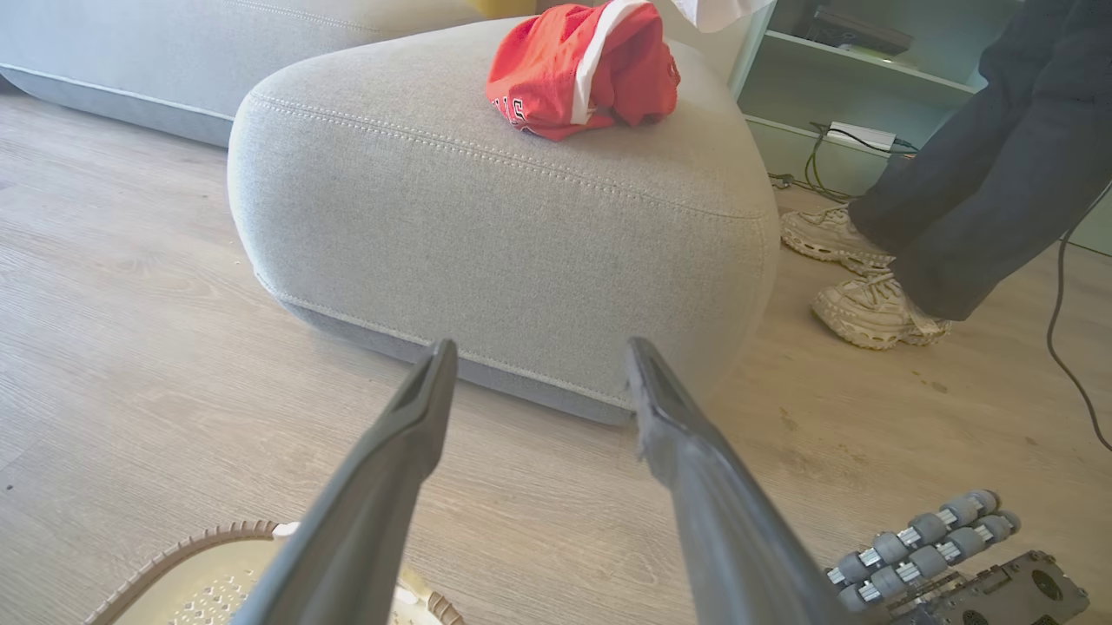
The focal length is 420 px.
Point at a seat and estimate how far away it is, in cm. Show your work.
Pixel: (487, 233)
Opposite edges: (227, 170), (777, 252)
Size in pixels = sqrt((777 - 227)**2 + (252 - 170)**2) = 556 px
Physical size ~ 53.0 cm
Distance from the camera = focal length * physical size / size in pixels = 420 * 53.0 / 556 = 40.0 cm
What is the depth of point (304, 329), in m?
0.60
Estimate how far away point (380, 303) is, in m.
0.46
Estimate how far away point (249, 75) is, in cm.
76.5
